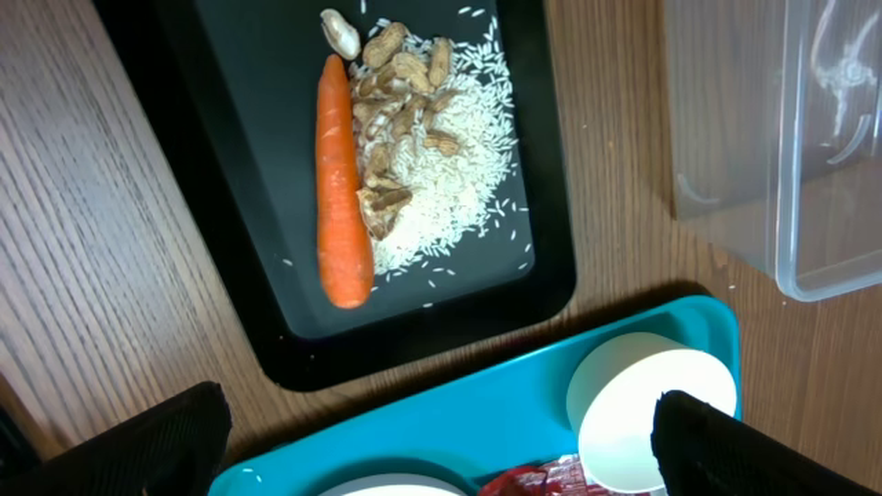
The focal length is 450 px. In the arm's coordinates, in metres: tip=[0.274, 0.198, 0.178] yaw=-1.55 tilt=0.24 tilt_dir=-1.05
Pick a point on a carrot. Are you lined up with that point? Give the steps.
Carrot: pixel (345, 241)
Where the gripper would land: (377, 214)
Gap right in the picture ≈ -0.018 m
Gap up in the picture ≈ -0.014 m
Picture right, in the arm's axes = (cos(yaw), sin(yaw)) = (cos(-1.55), sin(-1.55)) = (0.021, -1.000)
Picture up, in the arm's axes = (-sin(yaw), cos(yaw)) = (1.000, 0.021)
Move = gap right × picture right + gap up × picture up = -0.018 × (0.021, -1.000) + (-0.014) × (1.000, 0.021) = (-0.014, 0.018) m
New position = tip + move = (0.274, 0.198) + (-0.014, 0.018) = (0.260, 0.216) m
Distance to move = √((-0.014)² + 0.018²) = 0.023 m
Lined up (within 0.02 m)? 0.023 ≥ 0.02, so no
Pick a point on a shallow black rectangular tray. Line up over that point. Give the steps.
Shallow black rectangular tray: pixel (222, 57)
Where the gripper would land: (377, 214)
Gap right in the picture ≈ -0.073 m
Gap up in the picture ≈ 0.080 m
Picture right, in the arm's axes = (cos(yaw), sin(yaw)) = (cos(-1.55), sin(-1.55)) = (0.021, -1.000)
Picture up, in the arm's axes = (-sin(yaw), cos(yaw)) = (1.000, 0.021)
Move = gap right × picture right + gap up × picture up = -0.073 × (0.021, -1.000) + 0.080 × (1.000, 0.021) = (0.078, 0.075) m
New position = tip + move = (0.274, 0.198) + (0.078, 0.075) = (0.352, 0.273) m
Distance to move = √(0.078² + 0.075²) = 0.108 m
Lined up before moving (within 0.02 m)? 0.108 ≥ 0.02, so no
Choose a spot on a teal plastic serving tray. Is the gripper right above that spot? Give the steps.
Teal plastic serving tray: pixel (483, 426)
Where the gripper would land: (377, 214)
Gap right in the picture ≈ 0.075 m
Gap up in the picture ≈ -0.177 m
Picture right, in the arm's axes = (cos(yaw), sin(yaw)) = (cos(-1.55), sin(-1.55)) = (0.021, -1.000)
Picture up, in the arm's axes = (-sin(yaw), cos(yaw)) = (1.000, 0.021)
Move = gap right × picture right + gap up × picture up = 0.075 × (0.021, -1.000) + (-0.177) × (1.000, 0.021) = (-0.175, -0.079) m
New position = tip + move = (0.274, 0.198) + (-0.175, -0.079) = (0.099, 0.119) m
Distance to move = √((-0.175)² + (-0.079)²) = 0.192 m
Lined up (within 0.02 m)? 0.192 ≥ 0.02, so no
